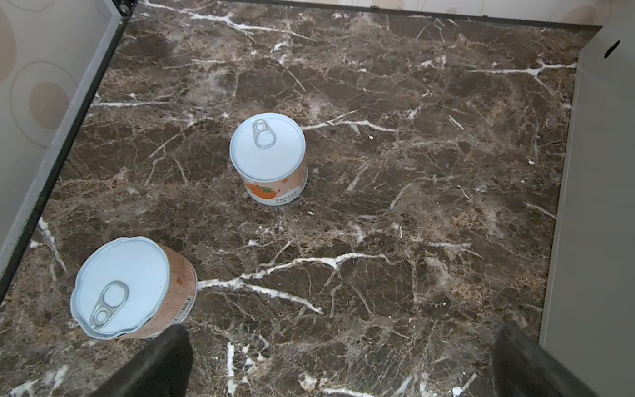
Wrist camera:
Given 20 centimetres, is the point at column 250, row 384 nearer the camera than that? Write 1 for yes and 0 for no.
0

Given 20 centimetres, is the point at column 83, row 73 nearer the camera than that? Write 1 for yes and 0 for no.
0

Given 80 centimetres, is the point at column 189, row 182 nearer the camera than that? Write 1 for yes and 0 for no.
1

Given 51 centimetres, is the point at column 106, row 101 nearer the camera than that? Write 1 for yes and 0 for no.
1

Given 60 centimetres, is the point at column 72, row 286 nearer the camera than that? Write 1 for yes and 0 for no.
1

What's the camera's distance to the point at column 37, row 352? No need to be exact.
Approximately 31 centimetres

